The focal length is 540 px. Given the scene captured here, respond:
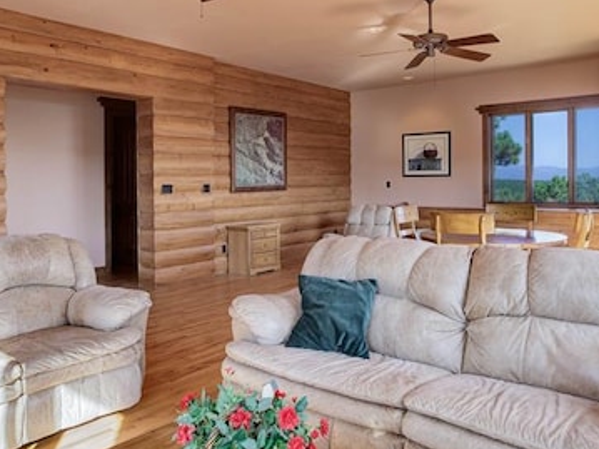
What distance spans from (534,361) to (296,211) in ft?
22.2

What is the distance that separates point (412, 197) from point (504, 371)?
716cm

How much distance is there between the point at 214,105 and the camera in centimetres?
737

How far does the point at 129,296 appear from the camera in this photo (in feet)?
11.0

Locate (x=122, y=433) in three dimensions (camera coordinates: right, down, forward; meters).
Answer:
(-0.95, 1.12, 2.93)

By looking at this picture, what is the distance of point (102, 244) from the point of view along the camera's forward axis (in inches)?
311

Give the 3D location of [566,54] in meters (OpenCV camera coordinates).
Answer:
(3.57, -2.29, 7.20)

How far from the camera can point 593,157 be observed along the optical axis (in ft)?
25.0

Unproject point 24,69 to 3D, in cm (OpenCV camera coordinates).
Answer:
(-270, -152, 518)

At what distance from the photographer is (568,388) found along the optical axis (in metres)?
2.29

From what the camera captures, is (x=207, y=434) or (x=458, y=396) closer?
(x=207, y=434)

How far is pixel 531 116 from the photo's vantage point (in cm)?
808

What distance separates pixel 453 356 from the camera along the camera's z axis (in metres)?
2.62

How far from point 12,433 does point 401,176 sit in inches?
308

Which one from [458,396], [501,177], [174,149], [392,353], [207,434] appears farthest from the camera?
[501,177]

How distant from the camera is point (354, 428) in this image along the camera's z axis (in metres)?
2.32

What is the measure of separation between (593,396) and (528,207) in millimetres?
3010

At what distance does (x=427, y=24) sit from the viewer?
577 cm

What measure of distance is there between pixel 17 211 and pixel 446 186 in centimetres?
642

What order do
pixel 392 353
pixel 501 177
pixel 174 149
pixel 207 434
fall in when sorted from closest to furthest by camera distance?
pixel 207 434, pixel 392 353, pixel 174 149, pixel 501 177

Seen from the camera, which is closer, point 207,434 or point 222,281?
point 207,434

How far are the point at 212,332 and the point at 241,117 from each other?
13.2 ft

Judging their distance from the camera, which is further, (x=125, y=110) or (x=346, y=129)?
(x=346, y=129)
